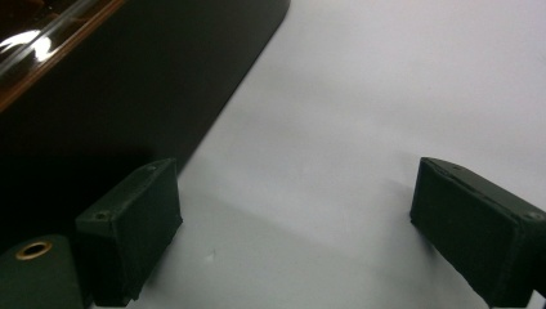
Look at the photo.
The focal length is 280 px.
**What's the extra depth of the spot at column 330, row 128 beyond the spot at column 103, row 19?
A: 2.6 inches
B: 5.7 inches
C: 3.8 inches**
A

**For my depth test, please say which of the spot at column 428, row 180 and the spot at column 502, row 102 is the farther object.
A: the spot at column 502, row 102
B: the spot at column 428, row 180**
A

**Along the viewing direction, how far away is the spot at column 508, row 34?
A: 6.9 inches
B: 11.0 inches**
A

**How far away does the spot at column 191, row 22 sit from the point where this was shot?
A: 7.2 inches
B: 4.6 inches
C: 2.9 inches
D: 1.9 inches**
B

**How far is the spot at column 124, row 85 from where the picture was taken?
A: 3.8 inches
B: 6.1 inches**
A

**I need the actual distance from the spot at column 191, row 22 to the spot at column 502, row 102, not the on-screen one.
A: 12.2 inches
B: 6.5 inches**
B

